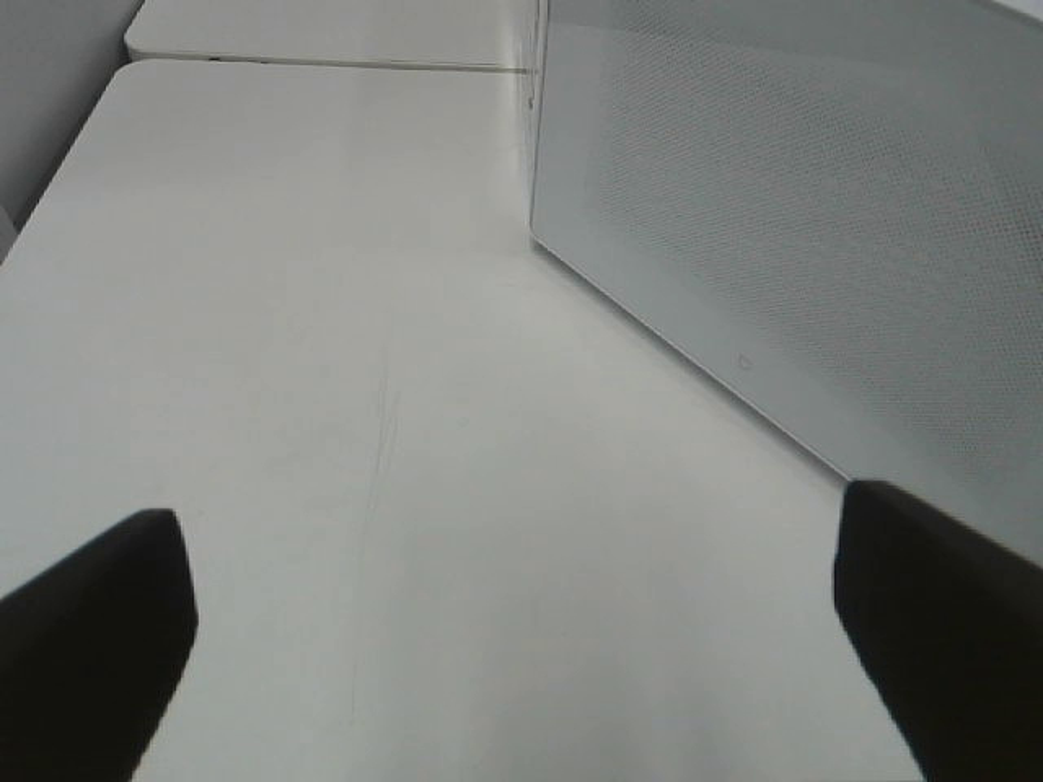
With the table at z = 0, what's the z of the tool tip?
The drop is 245 millimeters.
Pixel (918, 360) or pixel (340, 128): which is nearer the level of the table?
It's pixel (340, 128).
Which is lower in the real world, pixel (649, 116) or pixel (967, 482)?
It's pixel (967, 482).
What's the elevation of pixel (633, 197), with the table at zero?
Its height is 84 millimeters.
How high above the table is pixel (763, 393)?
Its height is 15 millimeters.
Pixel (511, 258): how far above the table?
Its height is 0 millimeters.
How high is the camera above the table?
It's 355 millimeters up.
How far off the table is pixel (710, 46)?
Its height is 181 millimeters.
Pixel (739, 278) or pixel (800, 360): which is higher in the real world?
It's pixel (739, 278).
